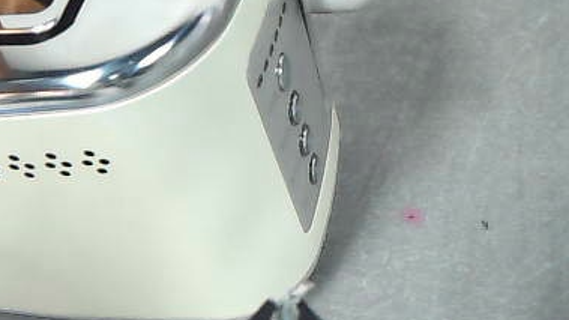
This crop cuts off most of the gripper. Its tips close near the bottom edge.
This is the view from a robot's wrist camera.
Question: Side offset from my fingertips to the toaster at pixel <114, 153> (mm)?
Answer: 57 millimeters left.

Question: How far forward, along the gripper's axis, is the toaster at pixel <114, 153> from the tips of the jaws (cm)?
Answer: 9.0 centimeters.

